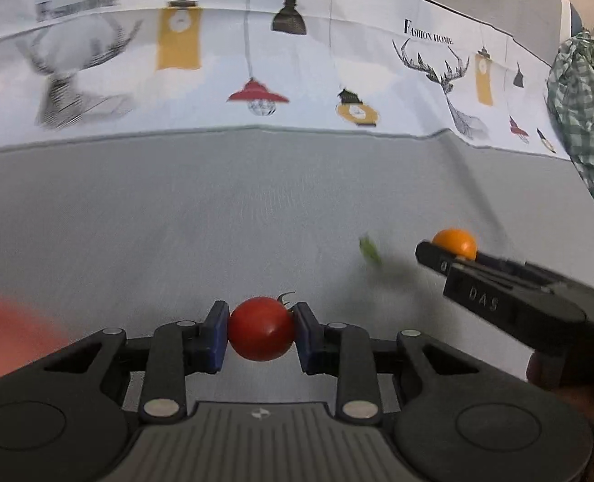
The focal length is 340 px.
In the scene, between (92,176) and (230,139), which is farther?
(230,139)

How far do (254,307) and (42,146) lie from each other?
1.023 ft

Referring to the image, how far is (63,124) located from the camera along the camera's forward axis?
0.29 meters

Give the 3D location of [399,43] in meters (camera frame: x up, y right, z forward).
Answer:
(0.357, 0.197, 0.524)

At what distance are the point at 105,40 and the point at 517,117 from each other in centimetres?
84.8

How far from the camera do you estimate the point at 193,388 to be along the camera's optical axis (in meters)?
0.20

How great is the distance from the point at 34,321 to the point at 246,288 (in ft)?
0.52

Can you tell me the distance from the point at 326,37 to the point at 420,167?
258 mm

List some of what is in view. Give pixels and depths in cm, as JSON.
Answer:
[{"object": "white printed cloth", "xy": [227, 74], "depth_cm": 40.8}, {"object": "small red tomato", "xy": [261, 331], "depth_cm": 12.6}, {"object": "small green scrap", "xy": [370, 248], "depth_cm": 31.7}, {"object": "small orange", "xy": [456, 241], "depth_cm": 24.1}]

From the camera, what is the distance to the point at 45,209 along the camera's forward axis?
0.784 ft

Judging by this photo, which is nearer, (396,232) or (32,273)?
(32,273)

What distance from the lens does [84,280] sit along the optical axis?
22.1cm

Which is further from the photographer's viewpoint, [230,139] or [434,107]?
[434,107]

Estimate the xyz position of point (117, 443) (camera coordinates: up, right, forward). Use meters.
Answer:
(-0.036, -0.030, 0.045)

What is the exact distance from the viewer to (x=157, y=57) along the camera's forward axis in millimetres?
379

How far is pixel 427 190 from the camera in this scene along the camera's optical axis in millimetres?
392

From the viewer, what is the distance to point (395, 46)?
0.52 meters

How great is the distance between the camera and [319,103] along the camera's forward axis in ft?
1.42
